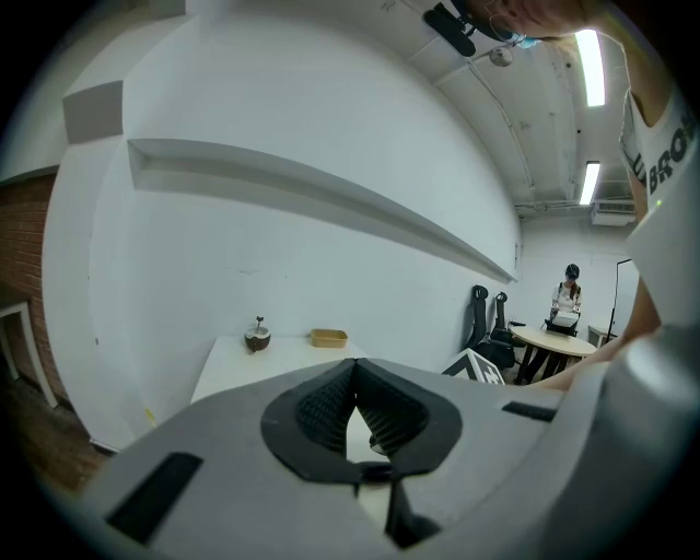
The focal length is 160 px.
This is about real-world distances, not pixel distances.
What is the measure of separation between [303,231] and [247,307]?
1.405 feet

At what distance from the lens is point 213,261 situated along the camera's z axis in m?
0.565

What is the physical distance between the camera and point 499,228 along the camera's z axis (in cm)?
185.7

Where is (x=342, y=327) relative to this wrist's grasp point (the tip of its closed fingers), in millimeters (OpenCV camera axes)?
(-57, 226, 780)

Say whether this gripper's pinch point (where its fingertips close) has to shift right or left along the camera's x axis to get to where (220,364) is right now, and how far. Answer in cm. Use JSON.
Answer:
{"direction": "left", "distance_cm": 43.5}

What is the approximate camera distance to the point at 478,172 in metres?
1.422

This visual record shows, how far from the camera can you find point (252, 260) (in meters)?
0.644

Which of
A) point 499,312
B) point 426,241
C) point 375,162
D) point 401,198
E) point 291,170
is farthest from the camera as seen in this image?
point 499,312

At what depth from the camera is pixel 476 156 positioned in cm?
141.0

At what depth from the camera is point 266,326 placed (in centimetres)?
69.1

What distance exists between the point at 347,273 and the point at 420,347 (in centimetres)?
96.0

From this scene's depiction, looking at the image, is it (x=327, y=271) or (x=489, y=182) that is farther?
(x=489, y=182)

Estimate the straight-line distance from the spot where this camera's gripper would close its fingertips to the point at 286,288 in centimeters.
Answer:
68.8

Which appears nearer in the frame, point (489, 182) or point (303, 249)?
point (303, 249)

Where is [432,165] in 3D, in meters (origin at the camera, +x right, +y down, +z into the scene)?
(0.566, -0.783, 0.960)

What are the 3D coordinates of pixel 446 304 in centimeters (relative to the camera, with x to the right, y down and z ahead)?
(89.3, 25.8, 141.7)

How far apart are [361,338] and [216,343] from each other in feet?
2.458

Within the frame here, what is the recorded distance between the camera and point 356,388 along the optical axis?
0.096 meters

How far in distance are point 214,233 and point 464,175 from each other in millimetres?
1908

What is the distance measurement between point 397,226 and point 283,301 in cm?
80.7

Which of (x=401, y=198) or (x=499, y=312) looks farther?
(x=499, y=312)

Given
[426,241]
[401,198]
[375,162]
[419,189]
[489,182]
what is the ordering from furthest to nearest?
[489,182], [426,241], [419,189], [401,198], [375,162]

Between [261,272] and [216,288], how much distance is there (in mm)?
209

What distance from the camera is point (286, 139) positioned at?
1.675 feet

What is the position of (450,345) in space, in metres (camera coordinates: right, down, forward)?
(1.074, 0.743, 1.576)

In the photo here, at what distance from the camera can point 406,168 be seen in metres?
0.833

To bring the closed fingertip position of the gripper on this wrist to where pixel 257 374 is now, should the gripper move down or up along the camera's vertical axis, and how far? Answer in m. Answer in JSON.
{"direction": "down", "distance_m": 0.251}
